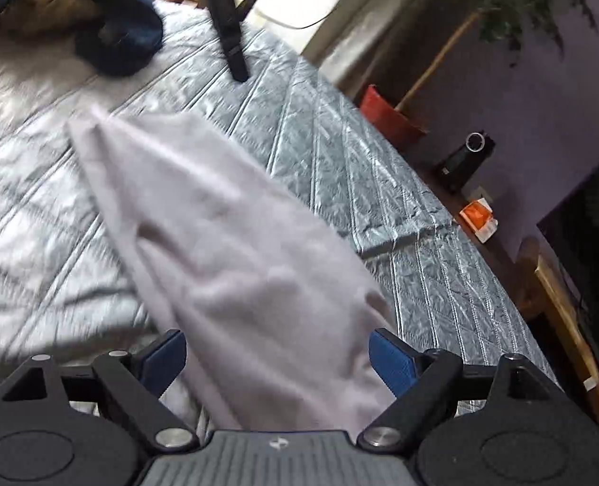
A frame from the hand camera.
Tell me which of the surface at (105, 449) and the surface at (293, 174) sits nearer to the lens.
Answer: The surface at (105, 449), I think.
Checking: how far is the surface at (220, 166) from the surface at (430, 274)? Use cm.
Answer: Approximately 26.7cm.
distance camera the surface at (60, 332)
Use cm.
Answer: Estimated at 14.0cm.
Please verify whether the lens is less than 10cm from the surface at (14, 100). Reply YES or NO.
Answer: NO
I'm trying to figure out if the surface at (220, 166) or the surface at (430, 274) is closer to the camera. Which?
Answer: The surface at (220, 166).
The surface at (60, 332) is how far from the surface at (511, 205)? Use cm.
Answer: approx 145.5cm
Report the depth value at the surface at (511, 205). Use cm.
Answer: That's 122.0cm.
